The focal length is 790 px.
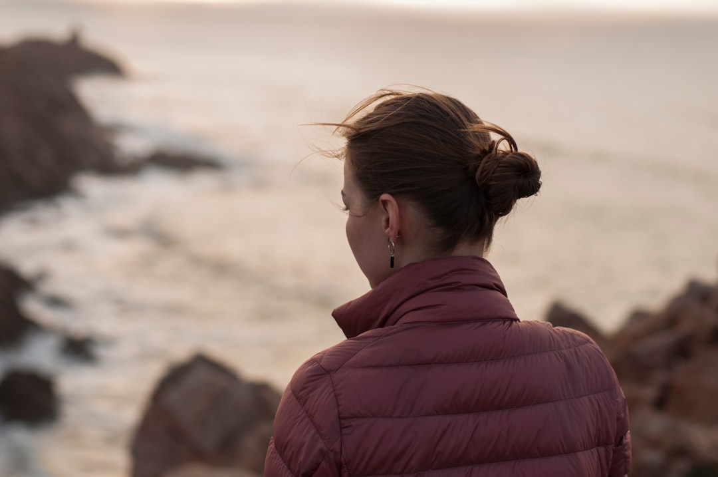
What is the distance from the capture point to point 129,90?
6059 cm

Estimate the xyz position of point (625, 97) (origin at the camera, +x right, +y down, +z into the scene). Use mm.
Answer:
(25160, -13318, 75062)

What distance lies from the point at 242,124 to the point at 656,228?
29152 mm

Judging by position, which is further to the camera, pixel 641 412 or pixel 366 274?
pixel 641 412

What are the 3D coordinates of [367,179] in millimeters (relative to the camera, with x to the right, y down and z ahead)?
(21, -136, 1827)

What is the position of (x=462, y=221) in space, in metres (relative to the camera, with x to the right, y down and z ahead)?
(0.23, -0.04, 1.80)

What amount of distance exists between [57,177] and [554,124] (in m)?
39.9

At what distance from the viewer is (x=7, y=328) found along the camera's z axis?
14570 mm

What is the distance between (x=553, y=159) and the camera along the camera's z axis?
147 feet

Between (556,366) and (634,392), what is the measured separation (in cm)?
803

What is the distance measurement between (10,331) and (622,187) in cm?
3154

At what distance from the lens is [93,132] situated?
100 ft

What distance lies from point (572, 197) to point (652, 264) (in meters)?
8.89

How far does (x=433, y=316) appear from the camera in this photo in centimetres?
172

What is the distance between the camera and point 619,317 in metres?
22.7

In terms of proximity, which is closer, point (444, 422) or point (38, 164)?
point (444, 422)

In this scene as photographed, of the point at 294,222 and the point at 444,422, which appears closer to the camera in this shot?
the point at 444,422

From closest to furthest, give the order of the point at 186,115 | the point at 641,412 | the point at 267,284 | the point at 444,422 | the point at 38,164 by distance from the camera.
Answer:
the point at 444,422
the point at 641,412
the point at 267,284
the point at 38,164
the point at 186,115

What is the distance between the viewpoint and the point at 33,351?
47.6 ft

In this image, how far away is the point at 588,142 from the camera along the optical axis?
50375 mm

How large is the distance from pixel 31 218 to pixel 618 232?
70.6ft

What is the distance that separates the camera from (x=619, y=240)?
30359 millimetres

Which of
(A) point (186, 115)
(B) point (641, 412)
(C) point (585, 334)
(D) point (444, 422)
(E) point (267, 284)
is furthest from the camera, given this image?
(A) point (186, 115)
